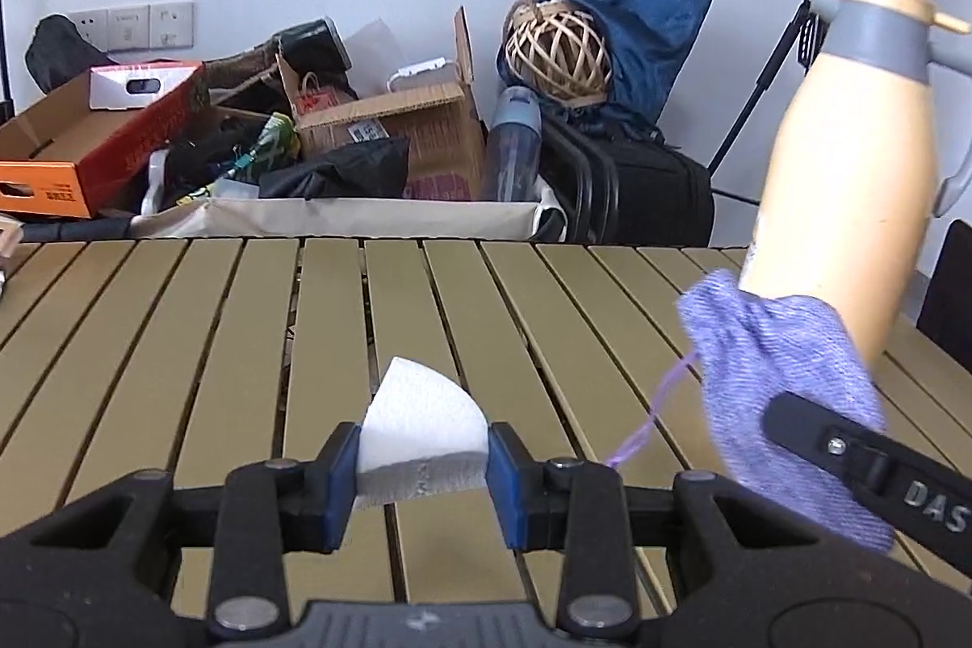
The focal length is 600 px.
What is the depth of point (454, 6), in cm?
103.6
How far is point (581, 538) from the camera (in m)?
0.076
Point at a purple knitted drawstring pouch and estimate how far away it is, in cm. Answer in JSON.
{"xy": [785, 380], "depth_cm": 18.8}
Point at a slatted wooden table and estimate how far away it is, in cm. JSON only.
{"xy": [188, 364], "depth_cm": 39.7}
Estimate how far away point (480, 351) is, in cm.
44.0
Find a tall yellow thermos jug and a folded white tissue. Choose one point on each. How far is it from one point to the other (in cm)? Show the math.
Tall yellow thermos jug: pixel (858, 154), depth: about 31.7 cm
Folded white tissue: pixel (422, 432), depth: about 14.7 cm
Difference across the image: about 31.2 cm
Depth difference = 31.7 - 14.7 = 17.0 cm
Total distance = sqrt(difference across the image^2 + depth difference^2) = sqrt(31.2^2 + 17.0^2) = 35.5 cm
